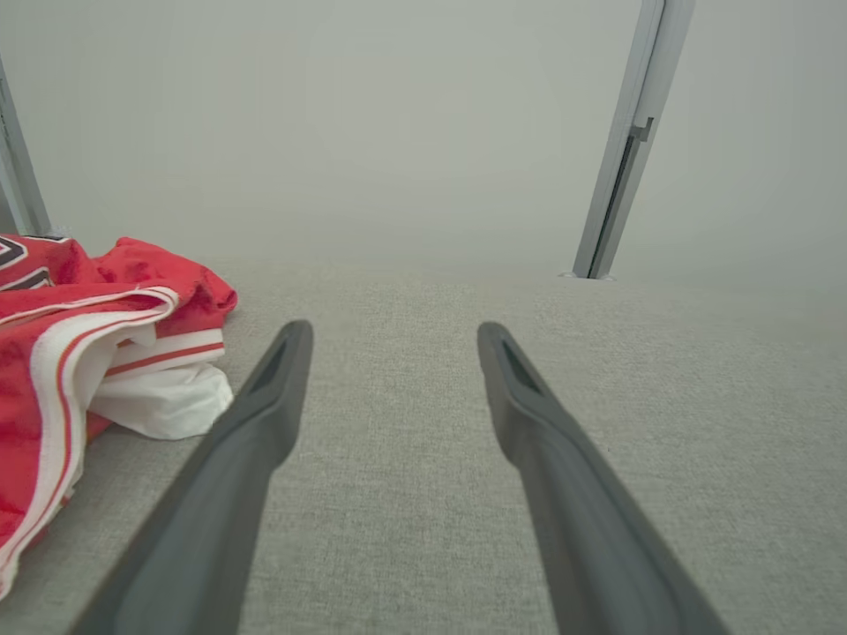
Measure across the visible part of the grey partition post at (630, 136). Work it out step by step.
Real span ≈ 6.5 cm
Endpoints: (609, 131), (650, 142)
Span in pixels = √((650 - 609)² + (142 - 131)²) = 42 px
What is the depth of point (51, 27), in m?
0.623
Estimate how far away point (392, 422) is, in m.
0.248
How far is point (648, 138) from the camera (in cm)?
64.3
